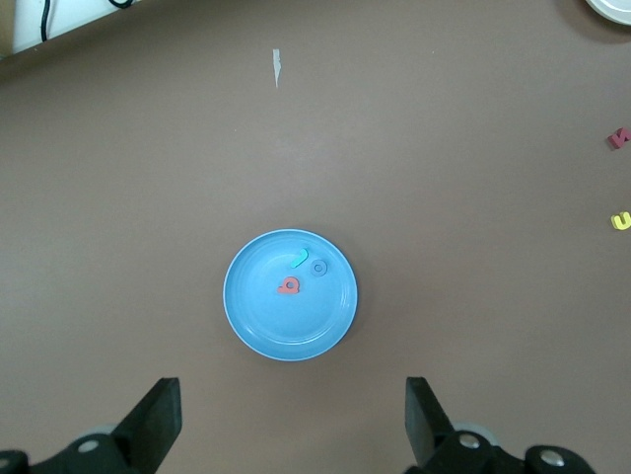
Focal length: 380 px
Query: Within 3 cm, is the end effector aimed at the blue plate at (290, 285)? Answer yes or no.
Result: no
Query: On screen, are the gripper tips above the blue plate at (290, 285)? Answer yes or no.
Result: no
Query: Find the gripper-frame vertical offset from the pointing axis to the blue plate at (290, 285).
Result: down 4.1 cm
